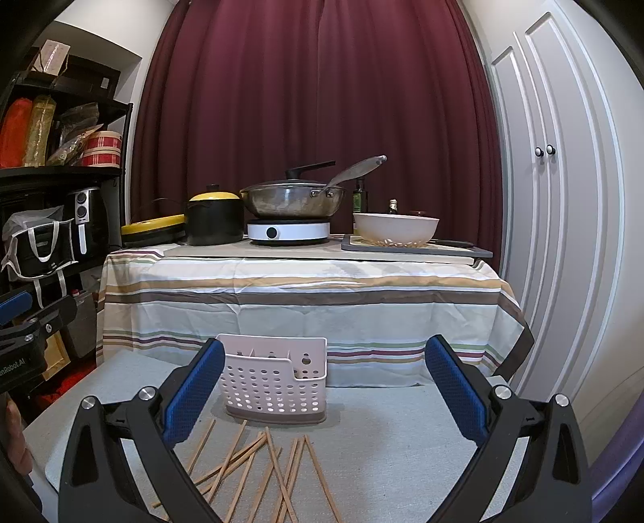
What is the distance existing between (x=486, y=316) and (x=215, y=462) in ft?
1.996

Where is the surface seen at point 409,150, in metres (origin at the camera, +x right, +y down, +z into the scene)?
(0.359, -0.506, 0.899)

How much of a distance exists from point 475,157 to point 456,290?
0.608 meters

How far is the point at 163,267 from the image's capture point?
0.591 m

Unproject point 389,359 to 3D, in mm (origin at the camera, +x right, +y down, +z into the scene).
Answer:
(153, 207, 540)

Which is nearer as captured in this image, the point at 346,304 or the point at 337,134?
the point at 346,304

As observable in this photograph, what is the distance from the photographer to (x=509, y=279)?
85.4cm

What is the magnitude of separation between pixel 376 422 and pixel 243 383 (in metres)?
0.238

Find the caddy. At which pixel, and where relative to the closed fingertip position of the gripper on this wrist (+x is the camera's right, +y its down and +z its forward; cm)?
(274, 382), offset (-7.7, 13.4, 21.7)

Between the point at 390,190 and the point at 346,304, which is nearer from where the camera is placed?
the point at 346,304

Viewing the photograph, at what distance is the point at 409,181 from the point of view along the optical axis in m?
0.949

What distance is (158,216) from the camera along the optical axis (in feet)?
3.358

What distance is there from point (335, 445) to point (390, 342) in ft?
0.895

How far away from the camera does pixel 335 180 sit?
1.799 ft

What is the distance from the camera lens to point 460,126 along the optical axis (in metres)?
0.750

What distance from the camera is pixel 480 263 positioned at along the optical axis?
1.808 feet

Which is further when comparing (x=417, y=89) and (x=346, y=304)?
(x=417, y=89)

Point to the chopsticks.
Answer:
[264, 484]

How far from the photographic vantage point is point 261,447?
31.0 cm
